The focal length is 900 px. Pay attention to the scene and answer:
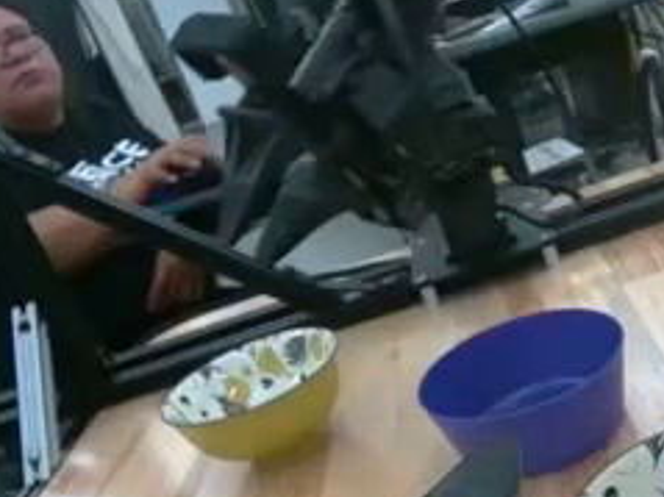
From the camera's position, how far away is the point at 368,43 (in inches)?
21.76

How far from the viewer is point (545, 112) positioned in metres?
1.216

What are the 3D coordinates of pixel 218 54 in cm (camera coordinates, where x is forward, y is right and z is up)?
(51.4, -5.7, 10.3)

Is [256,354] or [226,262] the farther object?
[226,262]

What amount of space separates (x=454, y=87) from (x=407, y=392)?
9.37 inches

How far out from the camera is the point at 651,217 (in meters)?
0.735

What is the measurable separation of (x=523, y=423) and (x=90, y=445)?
0.430 metres

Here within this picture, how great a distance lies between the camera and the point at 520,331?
21.09 inches

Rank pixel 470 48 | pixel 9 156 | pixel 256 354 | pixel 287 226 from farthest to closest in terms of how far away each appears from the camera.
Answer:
pixel 470 48, pixel 9 156, pixel 256 354, pixel 287 226

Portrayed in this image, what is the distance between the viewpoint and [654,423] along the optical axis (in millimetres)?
454

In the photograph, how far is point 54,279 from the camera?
803 millimetres

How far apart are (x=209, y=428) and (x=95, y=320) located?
1.177ft

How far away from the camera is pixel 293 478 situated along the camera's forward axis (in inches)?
22.21

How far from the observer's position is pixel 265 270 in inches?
30.97

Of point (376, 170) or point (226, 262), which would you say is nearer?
point (376, 170)

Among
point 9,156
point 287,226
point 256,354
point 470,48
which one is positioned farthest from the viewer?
point 470,48

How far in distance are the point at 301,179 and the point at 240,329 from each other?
11.00 inches

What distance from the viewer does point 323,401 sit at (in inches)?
23.43

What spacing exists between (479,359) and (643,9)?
853mm

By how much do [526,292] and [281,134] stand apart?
24.4cm

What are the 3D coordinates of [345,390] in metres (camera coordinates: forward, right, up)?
(0.664, 0.012, -0.103)

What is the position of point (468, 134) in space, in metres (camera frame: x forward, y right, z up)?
(0.712, 0.108, 0.089)
